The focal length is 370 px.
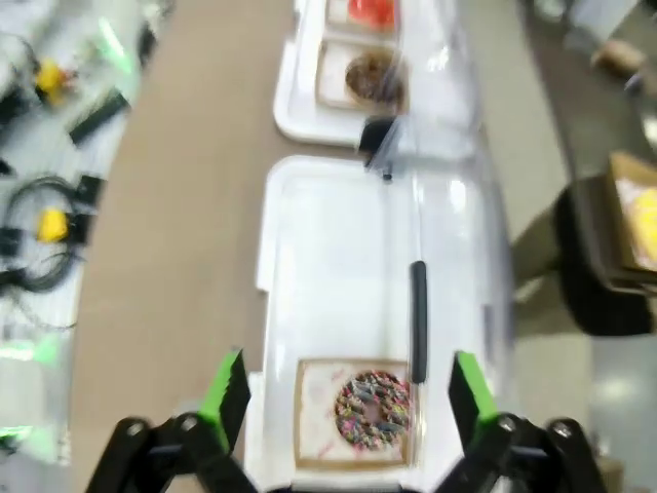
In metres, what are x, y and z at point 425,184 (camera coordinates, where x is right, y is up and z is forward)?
(0.138, 0.100, 0.514)

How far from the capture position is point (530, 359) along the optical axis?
46.0 cm

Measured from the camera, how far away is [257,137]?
0.517 m

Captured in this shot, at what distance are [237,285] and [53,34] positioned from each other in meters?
0.981

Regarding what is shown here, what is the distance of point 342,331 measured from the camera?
17.55 inches

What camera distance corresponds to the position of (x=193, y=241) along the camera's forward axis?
46.5 centimetres

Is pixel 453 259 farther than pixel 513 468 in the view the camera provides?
Yes

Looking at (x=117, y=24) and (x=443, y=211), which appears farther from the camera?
(x=117, y=24)

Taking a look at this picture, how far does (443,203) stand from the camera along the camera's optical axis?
0.508 meters

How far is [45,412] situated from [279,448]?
44.7 centimetres

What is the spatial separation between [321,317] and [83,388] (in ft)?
1.090

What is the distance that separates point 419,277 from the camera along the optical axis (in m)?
0.273

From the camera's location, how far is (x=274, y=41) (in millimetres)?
573

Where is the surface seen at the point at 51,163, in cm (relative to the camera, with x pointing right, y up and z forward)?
(-58.8, 19.2, 61.9)

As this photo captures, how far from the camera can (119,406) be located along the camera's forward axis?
391mm

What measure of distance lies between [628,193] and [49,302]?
36.49 inches

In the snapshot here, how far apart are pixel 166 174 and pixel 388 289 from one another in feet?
1.131

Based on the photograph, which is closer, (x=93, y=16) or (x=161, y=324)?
(x=161, y=324)

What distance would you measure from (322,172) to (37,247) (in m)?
0.570

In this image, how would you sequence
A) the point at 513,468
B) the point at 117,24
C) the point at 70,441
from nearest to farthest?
the point at 513,468, the point at 70,441, the point at 117,24

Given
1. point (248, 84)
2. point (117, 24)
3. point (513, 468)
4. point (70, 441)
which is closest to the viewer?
point (513, 468)

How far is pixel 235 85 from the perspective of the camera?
1.768 feet

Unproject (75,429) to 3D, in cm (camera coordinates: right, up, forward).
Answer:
(-33.4, -23.1, 37.1)
